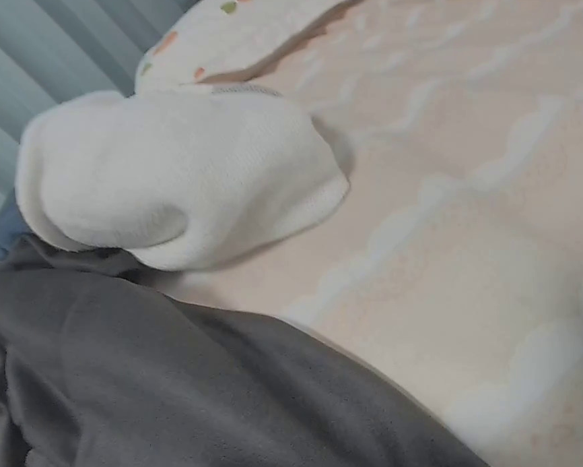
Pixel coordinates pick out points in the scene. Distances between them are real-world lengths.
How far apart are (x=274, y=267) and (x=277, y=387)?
78mm

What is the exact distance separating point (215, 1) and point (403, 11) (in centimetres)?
25.6

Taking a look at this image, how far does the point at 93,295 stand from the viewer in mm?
132

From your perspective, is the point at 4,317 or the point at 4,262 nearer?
the point at 4,317

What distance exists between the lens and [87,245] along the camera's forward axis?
0.18 m

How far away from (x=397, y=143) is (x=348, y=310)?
104 mm

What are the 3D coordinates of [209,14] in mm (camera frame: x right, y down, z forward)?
(-104, -299, 441)

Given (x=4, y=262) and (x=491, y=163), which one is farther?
(x=4, y=262)

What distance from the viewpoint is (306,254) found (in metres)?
0.17

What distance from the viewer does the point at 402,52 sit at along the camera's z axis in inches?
10.91

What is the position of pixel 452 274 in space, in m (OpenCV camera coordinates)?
(0.058, 0.013, 0.119)

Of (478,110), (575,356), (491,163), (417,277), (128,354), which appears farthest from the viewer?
(478,110)

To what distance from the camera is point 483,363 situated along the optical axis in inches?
3.61

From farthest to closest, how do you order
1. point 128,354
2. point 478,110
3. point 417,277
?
point 478,110 → point 417,277 → point 128,354

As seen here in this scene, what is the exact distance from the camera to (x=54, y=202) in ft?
0.52

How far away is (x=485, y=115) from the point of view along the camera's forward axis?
0.17 metres

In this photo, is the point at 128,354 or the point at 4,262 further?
the point at 4,262

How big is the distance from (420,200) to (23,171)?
0.19 metres

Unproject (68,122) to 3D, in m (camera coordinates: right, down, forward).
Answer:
(-0.115, -0.063, 0.164)

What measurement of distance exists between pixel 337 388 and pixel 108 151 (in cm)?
14.6

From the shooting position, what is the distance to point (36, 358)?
0.385 ft

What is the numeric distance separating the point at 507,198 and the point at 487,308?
5.1cm

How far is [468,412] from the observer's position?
0.275 feet
